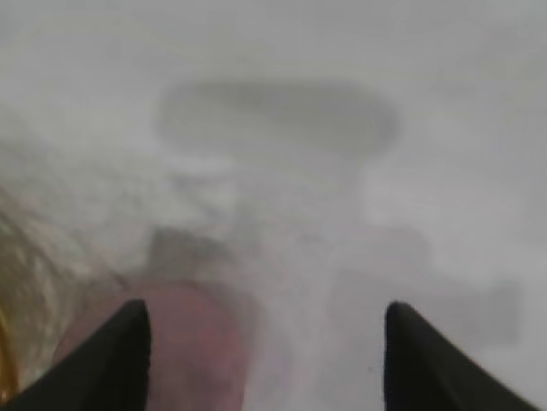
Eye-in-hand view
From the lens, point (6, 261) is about 19.9cm away.
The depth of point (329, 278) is 19.5cm.
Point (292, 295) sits 19.6cm from the camera.
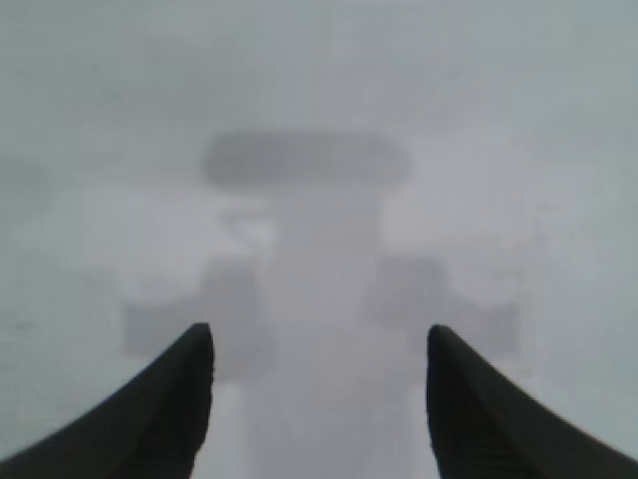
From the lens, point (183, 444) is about 9.9cm away.
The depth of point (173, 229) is 21.1cm.
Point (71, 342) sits 21.1cm from the camera.
